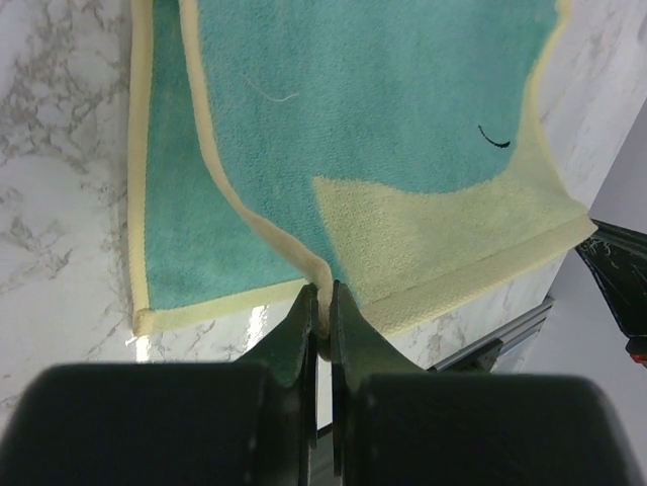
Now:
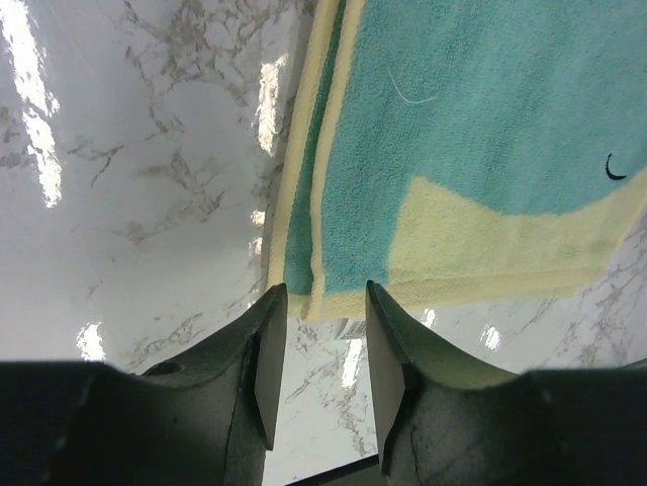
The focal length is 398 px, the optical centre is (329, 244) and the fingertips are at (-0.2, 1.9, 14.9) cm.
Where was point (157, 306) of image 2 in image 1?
[6, 363]
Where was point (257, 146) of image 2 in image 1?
[102, 207]
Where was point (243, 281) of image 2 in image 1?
[100, 327]
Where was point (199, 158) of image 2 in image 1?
[42, 222]
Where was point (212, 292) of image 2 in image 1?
[68, 341]
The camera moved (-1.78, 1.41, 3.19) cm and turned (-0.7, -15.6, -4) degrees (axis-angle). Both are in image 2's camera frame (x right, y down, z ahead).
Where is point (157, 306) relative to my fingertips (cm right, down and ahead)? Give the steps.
Same point in image 1: (6, 363)
Lens distortion: small
With the camera's turn undone = (6, 363) rotated by (0.7, 15.6, 4) degrees = (151, 324)
Disparity in y = 324 - 306 = 18 px
Pixels from centre = 324 - 244 = 80 px
Depth = (focal length * move down - pixels from centre * move ahead) / disparity = (398 * 1.41 - 80 * 3.19) / 18 = (561.18 - 255.2) / 18 = 305.98 / 18 = 17.0 cm
Right of the camera = (x - centre x) * depth / focal length = (157 - 329) * 17.0 / 398 = -7.3 cm
Down from the camera = (y - centre y) * depth / focal length = (306 - 244) * 17.0 / 398 = 2.6 cm
Offset = (right, down, depth) - fingertips = (-7.3, 2.6, 17.0) - (-0.2, 1.9, 14.9) = (-7.1, 0.7, 2.1) cm
Would closing now pinch that exact spot? no
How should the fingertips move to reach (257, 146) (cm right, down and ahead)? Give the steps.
Same point in image 1: (102, 207)
Lens distortion: small
With the camera's turn undone = (102, 207) rotated by (0.7, 15.6, 4) degrees = (232, 196)
Disparity in y = 196 - 146 = 50 px
Pixels from centre = 196 - 244 = -48 px
Depth = (focal length * move down - pixels from centre * move ahead) / disparity = (398 * 1.41 - (-48) * 3.19) / 50 = (561.18 - (-153.12)) / 50 = 714.3 / 50 = 14.3 cm
Right of the camera = (x - centre x) * depth / focal length = (257 - 329) * 14.3 / 398 = -2.6 cm
Down from the camera = (y - centre y) * depth / focal length = (146 - 244) * 14.3 / 398 = -3.5 cm
Offset = (right, down, depth) - fingertips = (-2.6, -3.5, 14.3) - (-0.2, 1.9, 14.9) = (-2.4, -5.4, -0.6) cm
Would closing now pinch that exact spot? no
